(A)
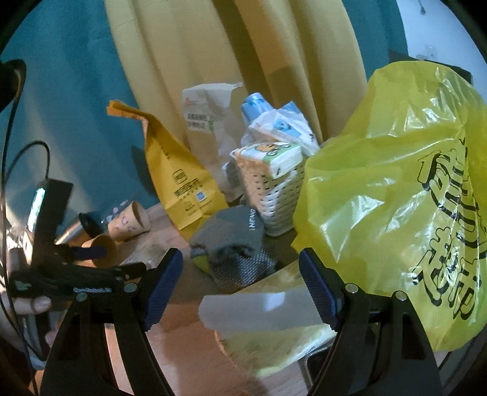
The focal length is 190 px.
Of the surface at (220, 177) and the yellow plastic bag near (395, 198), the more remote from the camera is the surface at (220, 177).
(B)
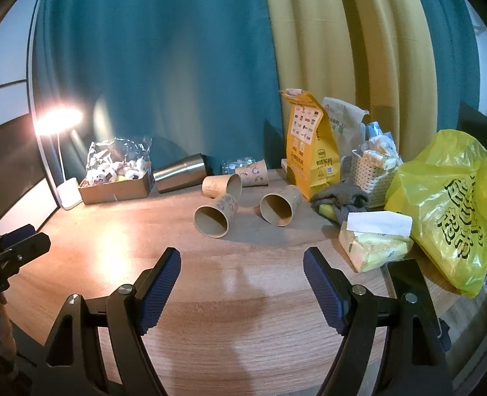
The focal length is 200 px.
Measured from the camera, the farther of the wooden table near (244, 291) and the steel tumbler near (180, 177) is the steel tumbler.
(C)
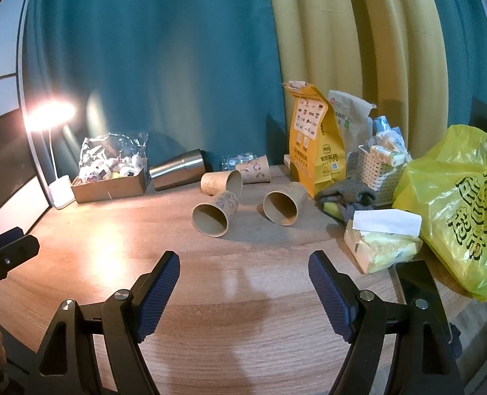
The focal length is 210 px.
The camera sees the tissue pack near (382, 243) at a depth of 259 mm.
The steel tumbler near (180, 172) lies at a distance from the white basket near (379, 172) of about 486 mm.
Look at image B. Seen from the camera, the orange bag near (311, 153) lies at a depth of 413 mm.
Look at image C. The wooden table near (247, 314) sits 246 mm from the camera.
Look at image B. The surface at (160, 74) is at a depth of 460 mm.
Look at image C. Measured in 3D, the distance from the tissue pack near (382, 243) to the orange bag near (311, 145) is 250 mm.
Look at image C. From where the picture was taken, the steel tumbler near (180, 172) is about 541 mm away.
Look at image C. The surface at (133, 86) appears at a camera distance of 473 mm.
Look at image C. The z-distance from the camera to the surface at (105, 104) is 477 mm.
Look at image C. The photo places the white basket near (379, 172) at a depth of 361 mm.
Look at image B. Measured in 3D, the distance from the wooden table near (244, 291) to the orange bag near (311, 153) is 312 mm.
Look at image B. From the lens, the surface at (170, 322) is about 228 mm away.
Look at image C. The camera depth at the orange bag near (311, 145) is 419 mm.
